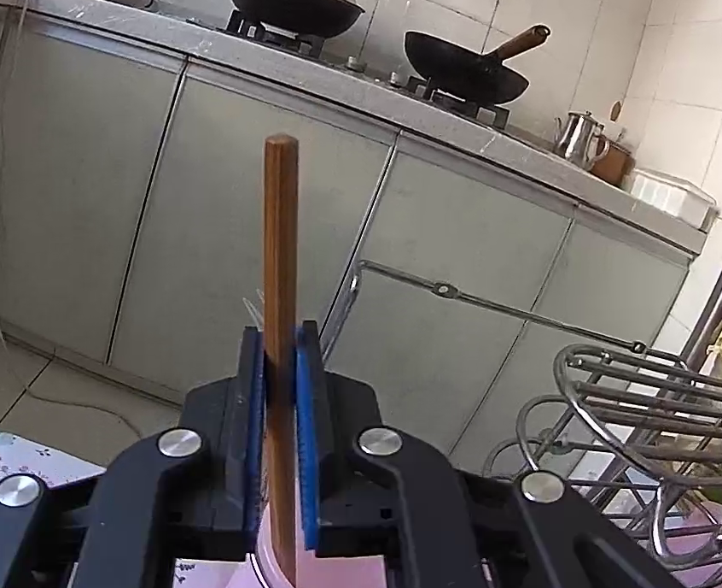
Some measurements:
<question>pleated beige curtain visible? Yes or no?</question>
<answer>no</answer>
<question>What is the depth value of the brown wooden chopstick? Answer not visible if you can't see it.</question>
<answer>0.115 m</answer>
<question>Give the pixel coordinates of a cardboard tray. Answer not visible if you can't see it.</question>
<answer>not visible</answer>
